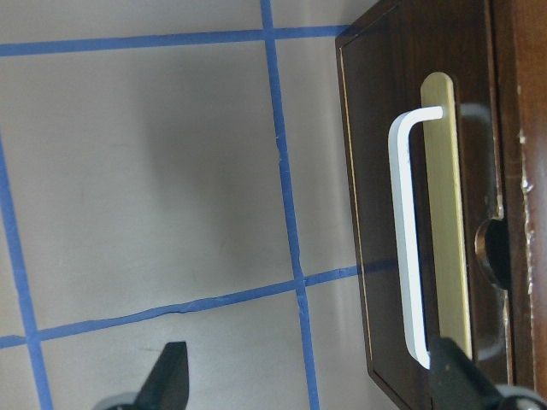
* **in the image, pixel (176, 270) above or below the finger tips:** Above.
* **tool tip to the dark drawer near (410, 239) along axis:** 87 millimeters.
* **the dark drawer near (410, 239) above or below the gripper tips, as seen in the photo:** Above.
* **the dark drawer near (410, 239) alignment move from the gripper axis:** Right by 69 millimeters, up by 28 millimeters.
